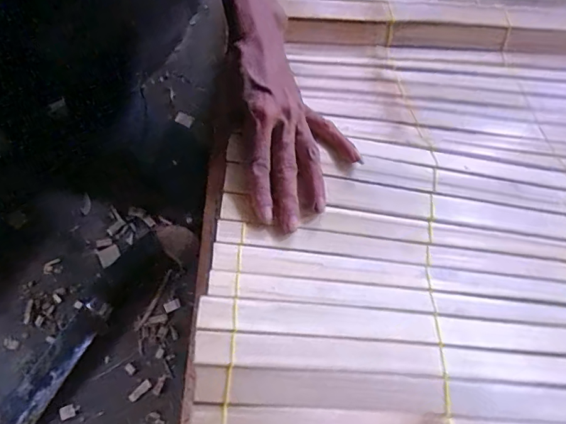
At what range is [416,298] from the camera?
1.224 feet

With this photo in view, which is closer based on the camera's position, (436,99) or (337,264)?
(337,264)

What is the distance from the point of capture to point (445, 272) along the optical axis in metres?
0.393

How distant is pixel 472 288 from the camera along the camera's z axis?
1.289ft

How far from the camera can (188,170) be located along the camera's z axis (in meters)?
0.574

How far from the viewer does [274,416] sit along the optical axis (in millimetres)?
310

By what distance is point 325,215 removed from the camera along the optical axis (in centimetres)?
38.9

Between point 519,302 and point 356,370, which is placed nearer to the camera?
point 356,370

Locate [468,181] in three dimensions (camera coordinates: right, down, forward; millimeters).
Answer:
(167, -28, 426)

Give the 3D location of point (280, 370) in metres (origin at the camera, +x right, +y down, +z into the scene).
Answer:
(-0.002, 0.114, 0.321)

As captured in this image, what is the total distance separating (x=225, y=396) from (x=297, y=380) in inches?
2.07

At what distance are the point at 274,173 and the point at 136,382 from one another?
0.269 meters

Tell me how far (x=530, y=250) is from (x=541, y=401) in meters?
0.135

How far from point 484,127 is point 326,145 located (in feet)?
0.644

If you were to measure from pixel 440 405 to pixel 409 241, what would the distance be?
0.133 metres

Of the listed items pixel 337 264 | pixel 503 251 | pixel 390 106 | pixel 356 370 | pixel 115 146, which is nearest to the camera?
pixel 356 370

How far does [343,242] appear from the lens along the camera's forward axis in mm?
383

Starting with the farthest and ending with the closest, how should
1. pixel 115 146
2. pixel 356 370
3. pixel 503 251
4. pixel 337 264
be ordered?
pixel 115 146, pixel 503 251, pixel 337 264, pixel 356 370

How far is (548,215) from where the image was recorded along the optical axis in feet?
1.430

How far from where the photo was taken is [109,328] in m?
0.465

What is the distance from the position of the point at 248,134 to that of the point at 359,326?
7.02 inches

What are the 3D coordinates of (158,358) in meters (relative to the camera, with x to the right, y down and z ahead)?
(-0.134, 0.157, 0.462)

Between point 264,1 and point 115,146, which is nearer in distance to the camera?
point 264,1
